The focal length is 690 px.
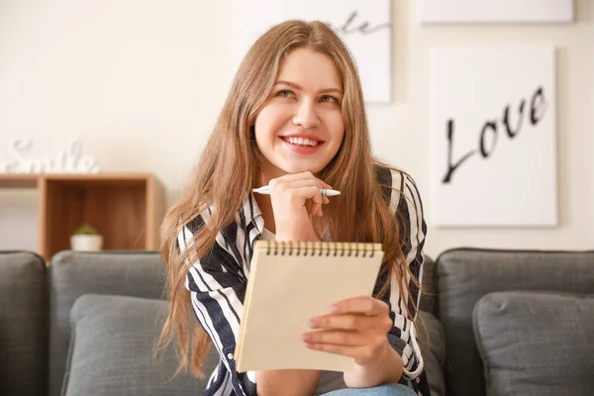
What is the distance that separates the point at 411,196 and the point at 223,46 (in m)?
1.50

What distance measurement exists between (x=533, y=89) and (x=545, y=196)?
1.34ft

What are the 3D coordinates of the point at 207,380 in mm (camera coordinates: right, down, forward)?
(-205, 417, 1577)

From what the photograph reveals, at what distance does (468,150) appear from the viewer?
260 centimetres

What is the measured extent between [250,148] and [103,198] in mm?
1446

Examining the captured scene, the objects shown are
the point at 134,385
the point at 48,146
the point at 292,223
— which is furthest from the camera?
the point at 48,146

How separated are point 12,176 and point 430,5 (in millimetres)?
1638

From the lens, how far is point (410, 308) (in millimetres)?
1337

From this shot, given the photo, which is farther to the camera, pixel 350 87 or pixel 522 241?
pixel 522 241

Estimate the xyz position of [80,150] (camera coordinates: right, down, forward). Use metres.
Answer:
(-0.77, -0.17, 2.46)

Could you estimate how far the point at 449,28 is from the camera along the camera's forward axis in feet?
8.72

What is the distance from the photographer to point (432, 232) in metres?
2.59

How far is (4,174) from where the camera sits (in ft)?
7.60

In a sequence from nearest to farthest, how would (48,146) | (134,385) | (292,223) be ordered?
1. (292,223)
2. (134,385)
3. (48,146)

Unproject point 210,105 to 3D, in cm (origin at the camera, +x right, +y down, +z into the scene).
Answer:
(-33, -35, 264)

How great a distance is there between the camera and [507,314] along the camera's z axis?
167cm

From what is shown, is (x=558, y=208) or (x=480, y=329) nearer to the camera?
(x=480, y=329)

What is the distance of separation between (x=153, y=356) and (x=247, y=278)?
0.41 meters

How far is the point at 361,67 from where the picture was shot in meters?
2.60

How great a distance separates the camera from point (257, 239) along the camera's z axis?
4.20ft

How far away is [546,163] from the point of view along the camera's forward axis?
2.60 metres

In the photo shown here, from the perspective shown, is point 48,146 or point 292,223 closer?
point 292,223

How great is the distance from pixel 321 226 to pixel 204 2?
1635mm
